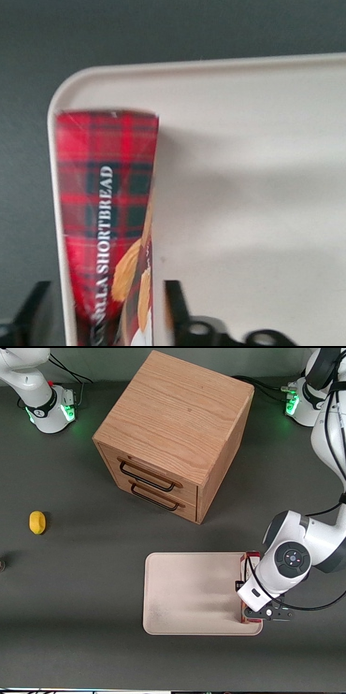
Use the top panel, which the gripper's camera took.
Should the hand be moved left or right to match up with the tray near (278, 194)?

Should be right.

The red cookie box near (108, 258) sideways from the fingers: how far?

I'd say 3 mm to the right.

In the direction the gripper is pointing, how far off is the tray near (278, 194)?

The tray near (278, 194): 88 mm.

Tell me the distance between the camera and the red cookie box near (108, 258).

Approximately 136 mm.

